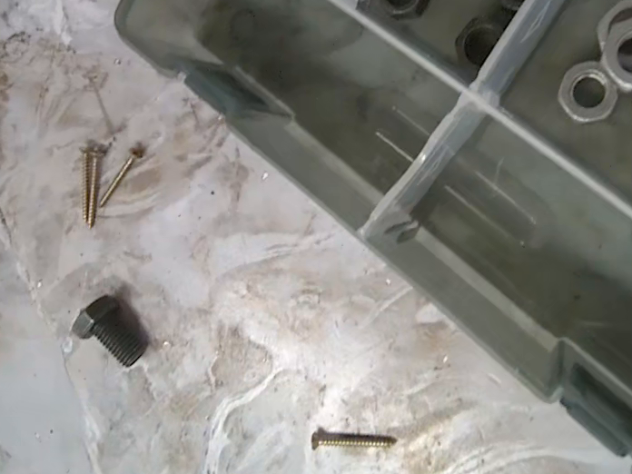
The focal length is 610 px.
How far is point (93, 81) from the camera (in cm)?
32.6
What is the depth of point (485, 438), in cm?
26.3
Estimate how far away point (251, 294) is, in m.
0.299
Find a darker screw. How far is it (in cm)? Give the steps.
Pixel: (104, 322)
Endpoints: (84, 310), (146, 349)
Size in the image = √((146 − 84)² + (349 − 310)²) = 73 px
Real size ≈ 3.5 cm
Depth = focal length × real size / size in the image = 610 × 3.5 / 73 = 29.2 cm
